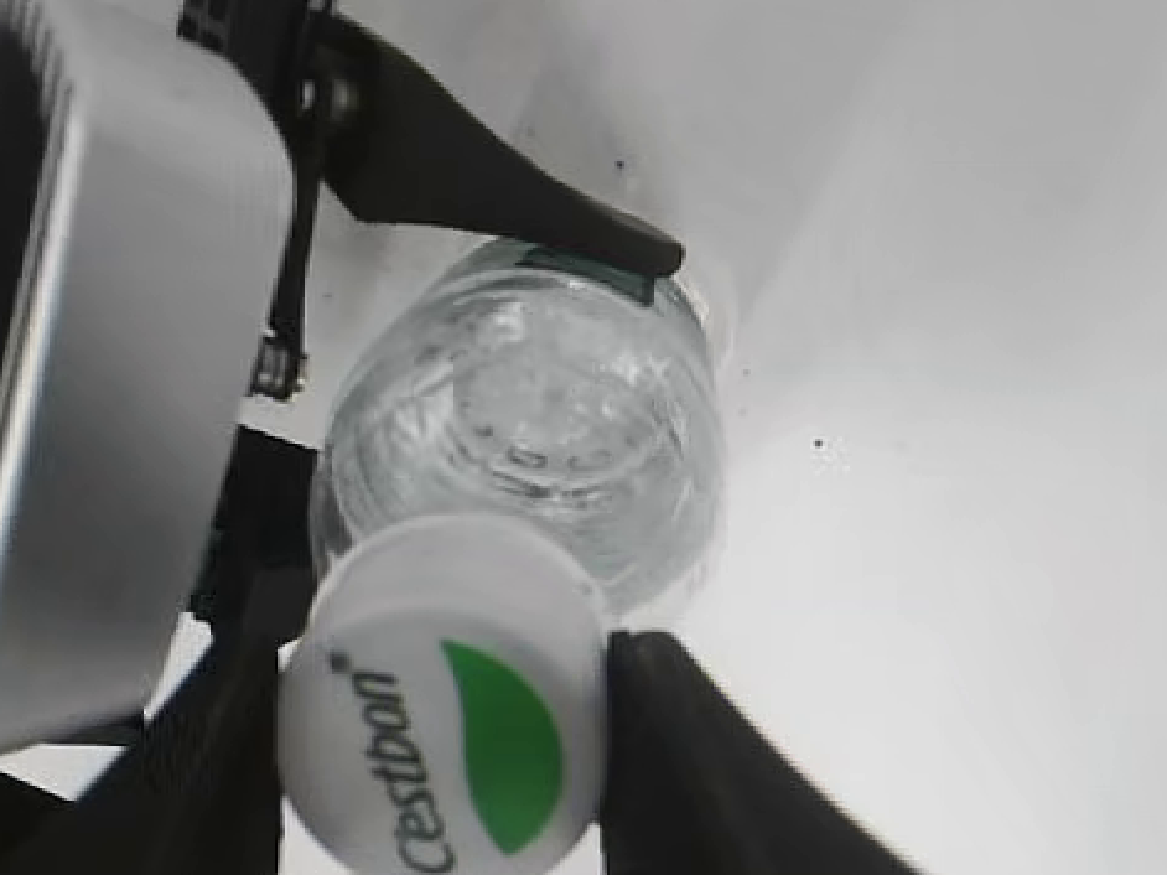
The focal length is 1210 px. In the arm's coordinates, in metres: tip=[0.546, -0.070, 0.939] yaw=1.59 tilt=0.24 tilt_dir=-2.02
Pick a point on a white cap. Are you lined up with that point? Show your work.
White cap: at (442, 747)
Where the gripper would land: (448, 725)
Gap right in the picture ≈ 0.003 m
Gap up in the picture ≈ 0.006 m
Picture right, in the arm's axes = (cos(yaw), sin(yaw)) = (cos(1.59), sin(1.59)) = (-0.019, 1.000)
Picture up, in the arm's axes = (-sin(yaw), cos(yaw)) = (-1.000, -0.019)
Move = gap right × picture right + gap up × picture up = 0.003 × (-0.019, 1.000) + 0.006 × (-1.000, -0.019) = (-0.006, 0.003) m
Goal = tip + move = (0.546, -0.070) + (-0.006, 0.003) = (0.540, -0.067) m
Distance to move = √((-0.006)² + 0.003²) = 0.007 m
Lined up (within 0.02 m)? 0.007 < 0.02, so yes
